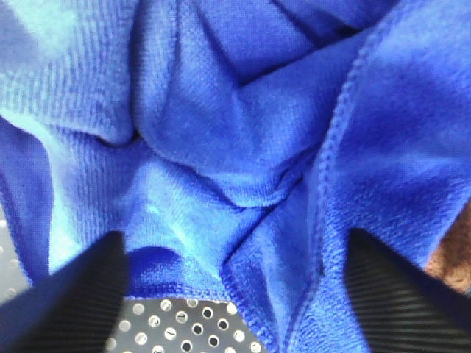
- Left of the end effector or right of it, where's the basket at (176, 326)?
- The answer is left.
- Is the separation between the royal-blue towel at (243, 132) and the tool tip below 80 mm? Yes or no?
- yes
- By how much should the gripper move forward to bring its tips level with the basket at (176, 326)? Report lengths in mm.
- It's 43 mm.
